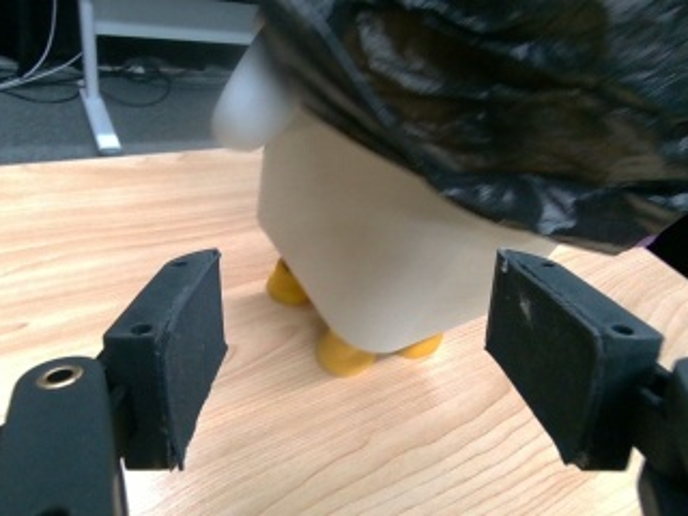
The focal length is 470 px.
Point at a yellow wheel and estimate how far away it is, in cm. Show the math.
Pixel: (345, 360)
Opposite edges: (319, 346), (363, 369)
Span in the image = √((363 − 319)² + (369 − 346)²) = 50 px
Physical span ≈ 3.4 cm
Distance = focal length × physical span / span in the image = 470 × 3.4 / 50 = 32.0 cm
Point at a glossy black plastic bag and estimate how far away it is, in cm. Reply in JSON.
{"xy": [555, 104], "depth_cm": 12.9}
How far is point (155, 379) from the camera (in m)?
0.07
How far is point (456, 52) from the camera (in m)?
0.13
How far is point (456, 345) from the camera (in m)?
0.36
